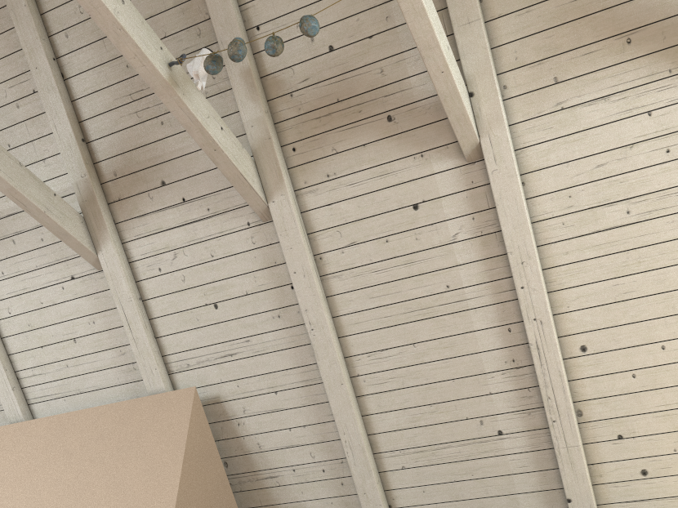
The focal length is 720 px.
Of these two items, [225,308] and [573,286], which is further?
[225,308]

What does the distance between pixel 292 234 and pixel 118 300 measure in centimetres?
63

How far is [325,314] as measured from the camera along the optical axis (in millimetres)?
2017

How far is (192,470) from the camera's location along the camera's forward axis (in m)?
2.05

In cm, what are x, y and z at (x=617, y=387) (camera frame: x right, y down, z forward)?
(73, 34, 181)

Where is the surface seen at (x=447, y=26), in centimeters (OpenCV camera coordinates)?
(26, -55, 182)

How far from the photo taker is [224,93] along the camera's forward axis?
206cm

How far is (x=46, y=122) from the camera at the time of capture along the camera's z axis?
7.44 feet

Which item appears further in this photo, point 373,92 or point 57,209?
point 57,209

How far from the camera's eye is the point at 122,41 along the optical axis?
164cm

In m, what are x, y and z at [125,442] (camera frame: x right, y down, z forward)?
(-0.65, 0.57, 2.17)

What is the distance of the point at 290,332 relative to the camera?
83.1 inches

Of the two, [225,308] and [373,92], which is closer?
[373,92]

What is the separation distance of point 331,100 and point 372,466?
3.39 ft

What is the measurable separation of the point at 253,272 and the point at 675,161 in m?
1.15

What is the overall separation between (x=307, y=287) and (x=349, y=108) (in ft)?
1.61

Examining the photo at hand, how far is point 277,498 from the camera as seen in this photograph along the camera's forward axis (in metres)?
2.23

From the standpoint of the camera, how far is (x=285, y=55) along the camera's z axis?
198 centimetres

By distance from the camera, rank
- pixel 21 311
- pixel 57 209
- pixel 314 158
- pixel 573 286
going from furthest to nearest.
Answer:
pixel 21 311 > pixel 57 209 > pixel 314 158 > pixel 573 286

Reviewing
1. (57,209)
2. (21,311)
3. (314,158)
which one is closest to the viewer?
(314,158)

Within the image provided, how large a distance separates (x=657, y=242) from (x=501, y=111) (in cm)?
49

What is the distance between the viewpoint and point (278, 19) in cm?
197
